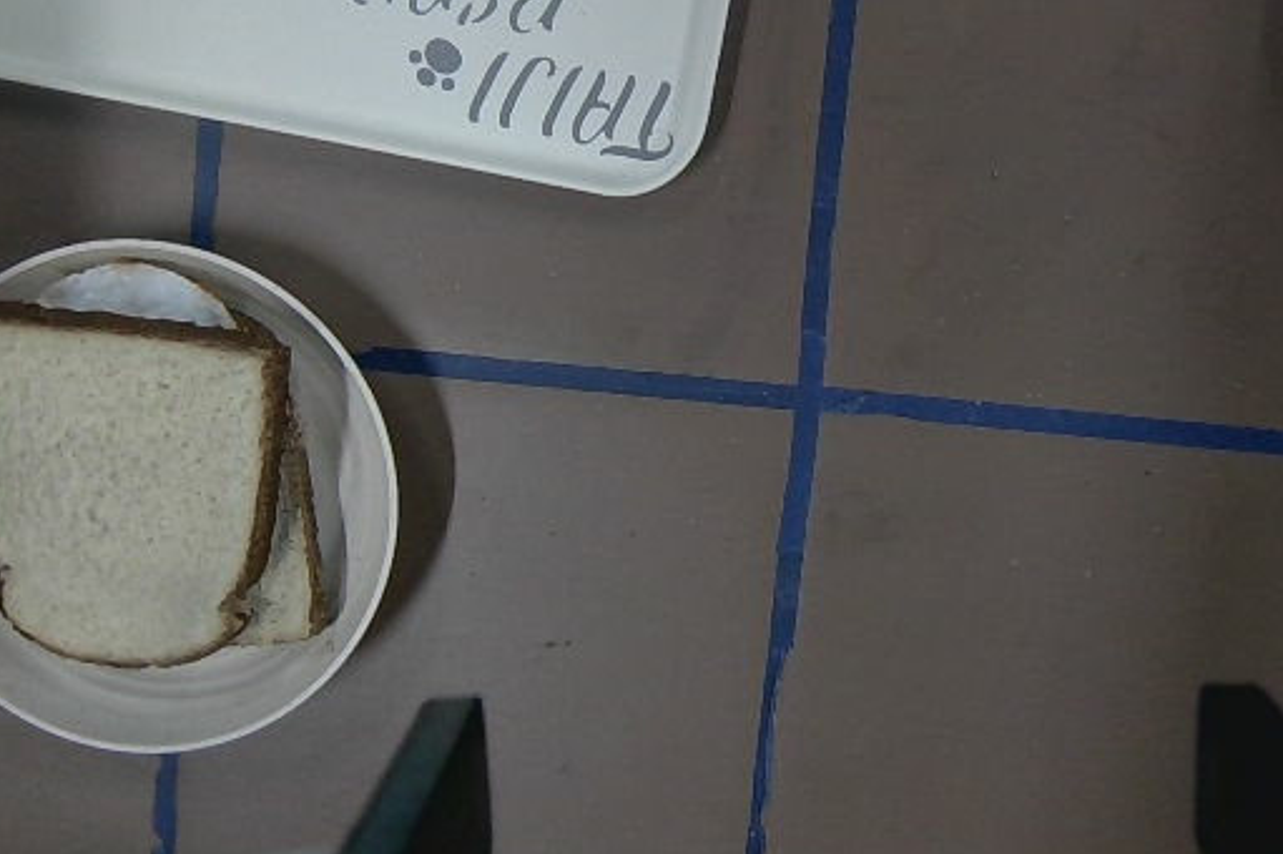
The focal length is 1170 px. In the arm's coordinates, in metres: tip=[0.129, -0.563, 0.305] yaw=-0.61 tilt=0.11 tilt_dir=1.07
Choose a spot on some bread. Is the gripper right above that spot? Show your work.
Bread: at (131, 433)
Where the gripper would land: (792, 443)
Offset right in the picture ≈ -0.243 m
Offset up in the picture ≈ 0.014 m
Picture right, in the arm's axes = (cos(yaw), sin(yaw)) = (cos(-0.61), sin(-0.61)) = (0.820, -0.573)
Picture up, in the arm's axes = (-sin(yaw), cos(yaw)) = (0.573, 0.820)
Move = offset right * picture right + offset up * picture up = -0.243 * (0.820, -0.573) + 0.014 * (0.573, 0.820) = (-0.191, 0.151) m
Goal = tip + move = (0.129, -0.563) + (-0.191, 0.151) = (-0.062, -0.412) m
Distance to move = sqrt((-0.191)^2 + 0.151^2) = 0.243 m
Lined up (within 0.02 m)? 0.243 >= 0.02, so no
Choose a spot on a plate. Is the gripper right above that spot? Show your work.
Plate: at (199, 704)
Where the gripper would land: (792, 443)
Offset right in the picture ≈ -0.239 m
Offset up in the picture ≈ -0.098 m
Picture right, in the arm's axes = (cos(yaw), sin(yaw)) = (cos(-0.61), sin(-0.61)) = (0.820, -0.573)
Picture up, in the arm's axes = (-sin(yaw), cos(yaw)) = (0.573, 0.820)
Move = offset right * picture right + offset up * picture up = -0.239 * (0.820, -0.573) + (-0.098) * (0.573, 0.820) = (-0.252, 0.057) m
Goal = tip + move = (0.129, -0.563) + (-0.252, 0.057) = (-0.123, -0.506) m
Distance to move = sqrt((-0.252)^2 + 0.057^2) = 0.258 m
Lined up (within 0.02 m)? 0.258 >= 0.02, so no
